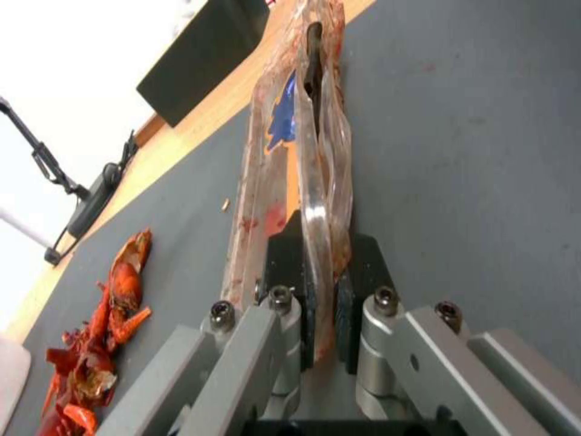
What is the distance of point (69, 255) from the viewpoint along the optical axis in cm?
60.5

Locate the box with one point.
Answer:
[302,122]

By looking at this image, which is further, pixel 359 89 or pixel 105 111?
pixel 105 111

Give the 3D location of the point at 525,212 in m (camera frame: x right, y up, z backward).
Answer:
(0.085, 0.002, -0.106)

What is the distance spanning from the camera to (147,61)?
0.563 metres

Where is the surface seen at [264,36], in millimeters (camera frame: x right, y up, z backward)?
(-42, 211, -451)

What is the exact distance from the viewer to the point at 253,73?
395mm

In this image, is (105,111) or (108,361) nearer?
(108,361)

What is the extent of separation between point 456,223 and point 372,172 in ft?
0.177

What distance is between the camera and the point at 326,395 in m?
0.122

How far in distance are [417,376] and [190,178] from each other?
0.324 meters

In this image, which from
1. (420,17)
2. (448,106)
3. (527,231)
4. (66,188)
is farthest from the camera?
(66,188)

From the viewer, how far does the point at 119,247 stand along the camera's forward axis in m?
0.407

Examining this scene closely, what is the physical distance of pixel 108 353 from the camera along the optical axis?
0.247m

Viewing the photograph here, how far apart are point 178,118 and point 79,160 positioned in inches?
19.16

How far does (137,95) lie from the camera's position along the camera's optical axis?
0.603 m

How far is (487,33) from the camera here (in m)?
0.159

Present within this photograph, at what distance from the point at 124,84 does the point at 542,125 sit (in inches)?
26.34
